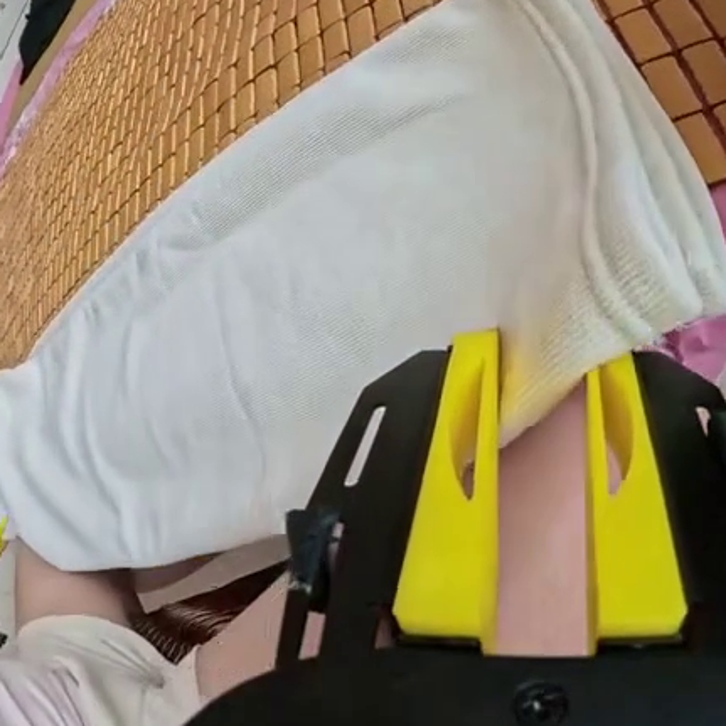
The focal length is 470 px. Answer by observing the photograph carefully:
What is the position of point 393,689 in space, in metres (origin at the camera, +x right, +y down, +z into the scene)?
(0.001, 0.039, 0.050)

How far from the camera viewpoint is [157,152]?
19.13 inches

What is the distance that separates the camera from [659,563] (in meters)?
0.056

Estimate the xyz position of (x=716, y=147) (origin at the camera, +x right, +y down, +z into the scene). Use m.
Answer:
(0.160, -0.106, 0.165)

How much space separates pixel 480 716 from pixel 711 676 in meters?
0.027

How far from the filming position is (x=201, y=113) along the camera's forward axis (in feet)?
1.430

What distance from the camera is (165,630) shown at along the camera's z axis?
1.623ft

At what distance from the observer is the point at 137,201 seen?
0.499 meters

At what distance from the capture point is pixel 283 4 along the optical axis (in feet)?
1.261

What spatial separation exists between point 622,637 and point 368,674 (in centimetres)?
3.4

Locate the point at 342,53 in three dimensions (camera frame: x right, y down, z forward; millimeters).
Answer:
(-32, -230, 324)

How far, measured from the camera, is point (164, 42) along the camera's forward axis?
55.0 centimetres

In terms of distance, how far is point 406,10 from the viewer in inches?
11.41

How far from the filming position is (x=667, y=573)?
0.178 ft
